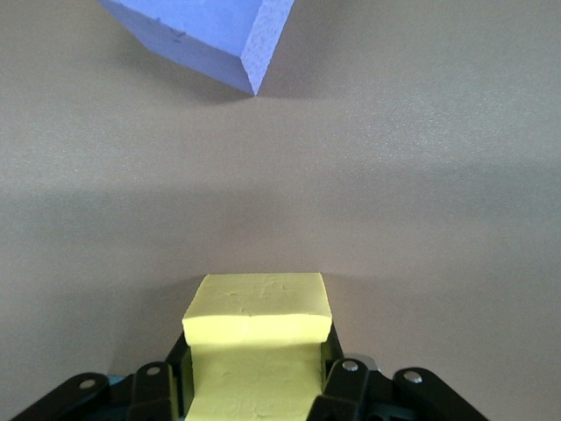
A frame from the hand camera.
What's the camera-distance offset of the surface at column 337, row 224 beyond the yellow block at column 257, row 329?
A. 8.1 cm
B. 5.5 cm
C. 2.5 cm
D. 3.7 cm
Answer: B
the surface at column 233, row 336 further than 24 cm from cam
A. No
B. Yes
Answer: A
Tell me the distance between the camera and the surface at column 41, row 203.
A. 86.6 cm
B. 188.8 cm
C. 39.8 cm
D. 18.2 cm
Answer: D
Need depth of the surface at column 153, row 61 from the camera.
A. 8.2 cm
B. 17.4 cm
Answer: B
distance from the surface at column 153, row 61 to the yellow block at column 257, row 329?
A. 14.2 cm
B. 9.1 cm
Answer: A
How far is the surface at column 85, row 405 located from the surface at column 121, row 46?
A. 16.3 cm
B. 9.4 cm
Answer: A
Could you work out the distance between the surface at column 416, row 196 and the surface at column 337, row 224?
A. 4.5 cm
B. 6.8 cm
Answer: A
